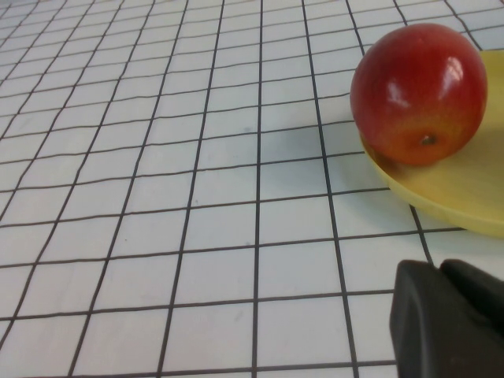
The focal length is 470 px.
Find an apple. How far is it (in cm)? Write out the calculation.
Pixel: (419, 88)
Opposite edges: (392, 31), (447, 156)
Size in the image = √((447 - 392)² + (156 - 31)²) = 137 px
Physical size ≈ 8.3 cm
Depth = focal length × physical size / size in the image = 470 × 8.3 / 137 = 28.5 cm
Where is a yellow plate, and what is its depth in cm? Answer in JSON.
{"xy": [459, 190], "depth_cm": 29.7}
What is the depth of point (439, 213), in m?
0.268
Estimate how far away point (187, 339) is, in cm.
25.5
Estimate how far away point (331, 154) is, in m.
0.346
